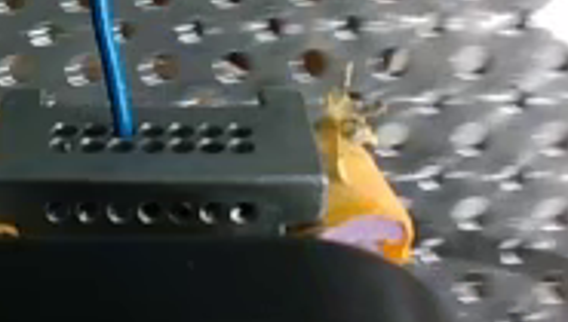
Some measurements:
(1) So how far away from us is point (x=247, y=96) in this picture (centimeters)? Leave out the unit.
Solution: 24.5
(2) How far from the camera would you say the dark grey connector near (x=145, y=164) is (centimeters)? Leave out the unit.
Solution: 11.0
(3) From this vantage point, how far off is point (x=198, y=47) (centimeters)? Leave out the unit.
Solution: 24.0
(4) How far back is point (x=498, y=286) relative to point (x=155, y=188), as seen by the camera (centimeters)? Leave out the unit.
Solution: 15.1
